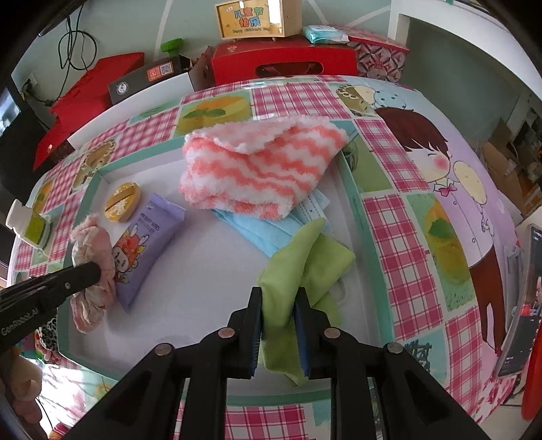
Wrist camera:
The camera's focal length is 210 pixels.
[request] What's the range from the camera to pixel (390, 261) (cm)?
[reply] 14.5
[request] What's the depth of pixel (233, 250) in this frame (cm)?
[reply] 15.8
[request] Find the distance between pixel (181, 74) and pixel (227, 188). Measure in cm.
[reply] 38.3
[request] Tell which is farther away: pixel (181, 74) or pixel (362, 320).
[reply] pixel (181, 74)
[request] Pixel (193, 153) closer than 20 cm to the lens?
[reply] Yes.
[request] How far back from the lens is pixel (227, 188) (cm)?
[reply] 12.1
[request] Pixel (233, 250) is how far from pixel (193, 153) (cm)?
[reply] 7.8
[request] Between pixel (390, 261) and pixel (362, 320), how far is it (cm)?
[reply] 5.2
